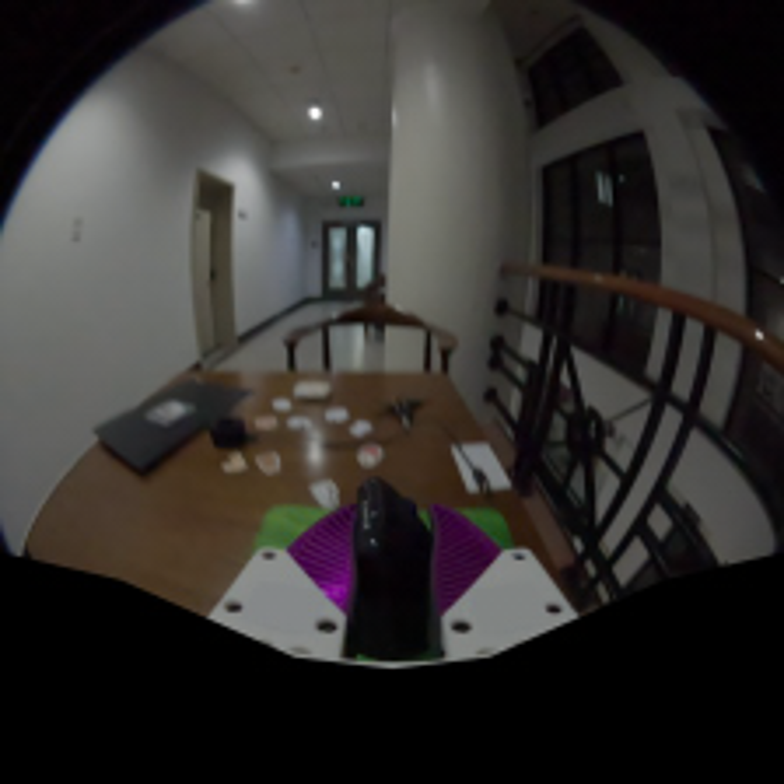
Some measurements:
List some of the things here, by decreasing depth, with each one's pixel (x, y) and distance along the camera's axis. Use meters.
- wooden chair: [379, 313]; 1.295 m
- small white piece: [337, 414]; 0.520 m
- white paper sheet: [477, 453]; 0.425 m
- small white piece: [369, 456]; 0.413 m
- small white piece: [267, 463]; 0.381 m
- black laptop: [145, 435]; 0.380 m
- small white piece: [232, 463]; 0.371 m
- black cable: [477, 474]; 0.370 m
- small white piece: [327, 495]; 0.337 m

